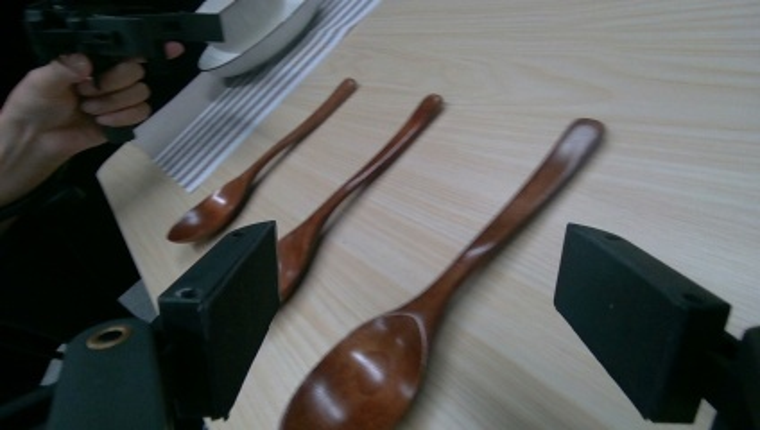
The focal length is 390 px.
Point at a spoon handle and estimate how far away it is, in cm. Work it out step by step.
Position in the image: (576, 146)
Edge pixels: (419, 316), (598, 122)
Size in the image = √((598 − 419)² + (316 − 122)²) = 264 px
True size ≈ 11.5 cm
Depth = focal length × true size ÷ size in the image = 390 × 11.5 ÷ 264 = 17.0 cm
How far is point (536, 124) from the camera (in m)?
0.20
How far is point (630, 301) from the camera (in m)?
0.07
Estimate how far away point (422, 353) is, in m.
0.14
